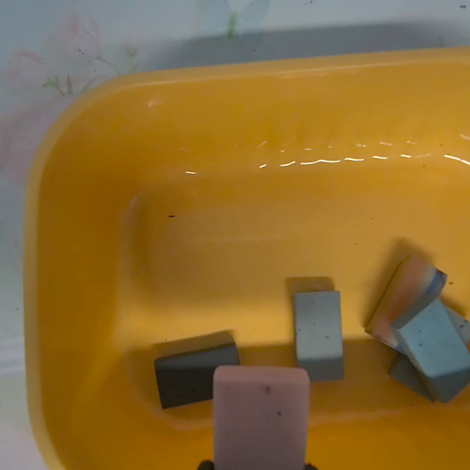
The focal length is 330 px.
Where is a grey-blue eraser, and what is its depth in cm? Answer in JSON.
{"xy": [318, 333], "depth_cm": 17.1}
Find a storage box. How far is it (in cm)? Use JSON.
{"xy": [350, 115], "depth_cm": 15.4}
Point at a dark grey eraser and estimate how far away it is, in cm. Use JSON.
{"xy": [193, 370], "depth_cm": 17.5}
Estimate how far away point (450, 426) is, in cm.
17.0
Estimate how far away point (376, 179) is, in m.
0.185
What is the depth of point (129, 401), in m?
0.175
